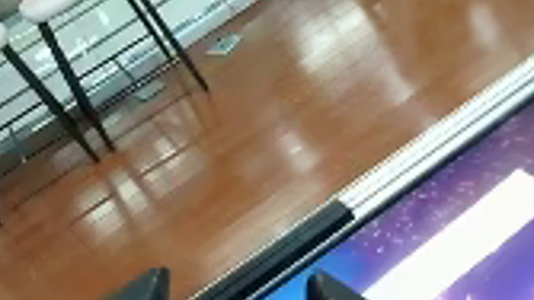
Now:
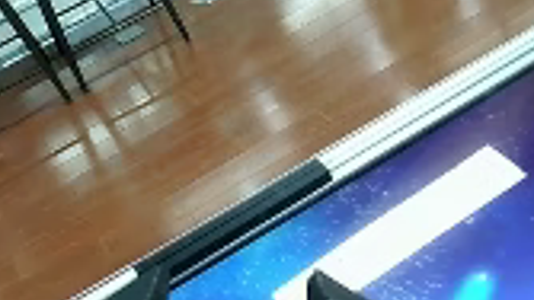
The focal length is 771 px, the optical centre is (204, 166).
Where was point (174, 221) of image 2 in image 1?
[209, 270]
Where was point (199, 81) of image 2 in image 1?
[223, 129]
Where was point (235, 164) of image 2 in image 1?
[264, 208]
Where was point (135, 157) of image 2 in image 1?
[166, 210]
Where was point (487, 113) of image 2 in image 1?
[504, 136]
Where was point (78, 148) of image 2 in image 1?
[109, 205]
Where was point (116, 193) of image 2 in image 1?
[150, 246]
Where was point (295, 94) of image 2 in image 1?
[318, 134]
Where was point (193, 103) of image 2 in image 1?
[218, 152]
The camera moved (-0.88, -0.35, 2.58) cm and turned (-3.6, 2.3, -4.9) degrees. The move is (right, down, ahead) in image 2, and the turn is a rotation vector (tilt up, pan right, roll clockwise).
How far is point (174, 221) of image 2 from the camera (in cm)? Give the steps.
In image 1: (209, 270)
Lens distortion: small
With the camera's turn undone = (209, 270) rotated by (3.6, -2.3, 4.9) degrees = (171, 220)
Shift in x = 171 - 174 = -3 px, too small to triangulate
Depth ≈ 237.4 cm
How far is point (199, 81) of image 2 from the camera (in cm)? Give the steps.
In image 1: (223, 129)
Lens distortion: small
With the camera's turn undone = (223, 129) rotated by (3.6, -2.3, 4.9) degrees = (197, 81)
Shift in x = 197 - 199 = -2 px, too small to triangulate
Depth ≈ 297.7 cm
